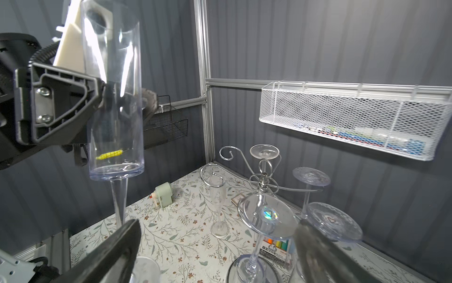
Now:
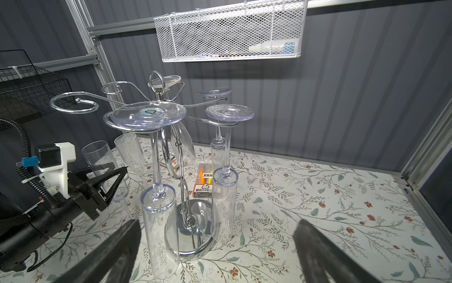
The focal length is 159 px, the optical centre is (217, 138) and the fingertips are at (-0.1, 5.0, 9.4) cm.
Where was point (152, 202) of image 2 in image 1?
[248, 275]
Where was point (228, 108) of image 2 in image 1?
[330, 215]
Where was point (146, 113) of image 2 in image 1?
[265, 214]
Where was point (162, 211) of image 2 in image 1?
out of view
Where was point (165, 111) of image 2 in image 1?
[278, 216]
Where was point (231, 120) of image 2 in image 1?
[334, 238]
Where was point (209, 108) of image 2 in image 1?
[310, 209]
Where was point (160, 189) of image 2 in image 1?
[254, 264]
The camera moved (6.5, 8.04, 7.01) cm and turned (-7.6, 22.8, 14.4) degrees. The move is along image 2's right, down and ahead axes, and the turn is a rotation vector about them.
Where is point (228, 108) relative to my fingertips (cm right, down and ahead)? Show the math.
Same point in image 1: (330, 215)
Lens distortion: small, but non-square pixels can throw off triangulation
Depth by eye ~ 22.8 cm
Right of the camera ~ 1.6 cm
Down from the camera ~ -4.0 cm
Offset = (right, down, depth) - fingertips = (1.6, -4.0, 22.8) - (-0.1, 5.0, 9.4) = (1.7, -9.0, 13.4) cm
If I closed now, would that point be between the fingertips? no
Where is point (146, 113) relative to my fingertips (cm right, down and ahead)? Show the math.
Same point in image 1: (265, 214)
Lens distortion: small, but non-square pixels can throw off triangulation
Depth by eye ~ 16.3 cm
Right of the camera ~ -7.3 cm
Down from the camera ~ -2.4 cm
Offset = (right, down, depth) - fingertips = (-7.3, -2.4, 16.3) - (-0.1, 5.0, 9.4) = (-7.2, -7.4, 6.9) cm
If I closed now, would that point be between the fingertips? no
